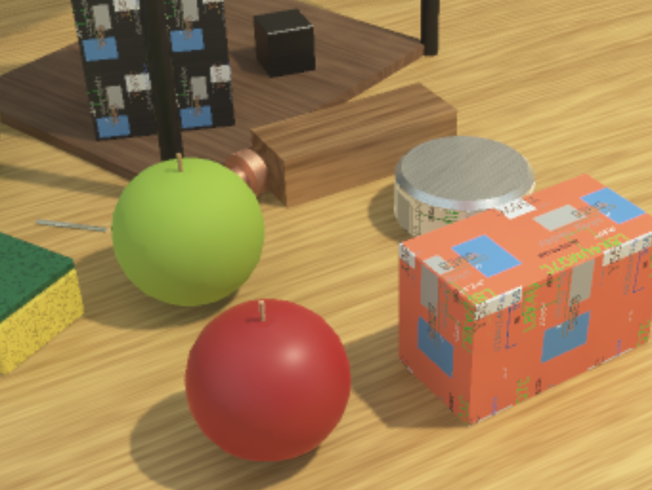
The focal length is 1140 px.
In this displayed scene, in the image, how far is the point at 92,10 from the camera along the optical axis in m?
0.74

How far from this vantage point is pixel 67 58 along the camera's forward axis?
0.90 meters

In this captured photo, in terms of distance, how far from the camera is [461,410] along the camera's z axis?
0.56 metres

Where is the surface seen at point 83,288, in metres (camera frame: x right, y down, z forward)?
(-0.139, 0.025, 0.664)

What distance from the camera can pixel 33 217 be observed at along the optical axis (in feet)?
2.39

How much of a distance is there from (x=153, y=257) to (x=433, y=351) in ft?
0.51

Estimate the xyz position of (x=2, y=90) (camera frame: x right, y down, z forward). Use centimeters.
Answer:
(-23.5, -11.1, 85.5)

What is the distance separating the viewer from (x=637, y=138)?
78.7 centimetres

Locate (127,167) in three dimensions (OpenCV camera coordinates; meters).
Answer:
(-0.129, -0.050, 0.758)

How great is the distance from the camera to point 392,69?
878mm

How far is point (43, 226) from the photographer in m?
0.72

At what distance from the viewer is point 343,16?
3.117 ft

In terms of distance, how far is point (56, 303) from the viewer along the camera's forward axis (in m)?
0.62
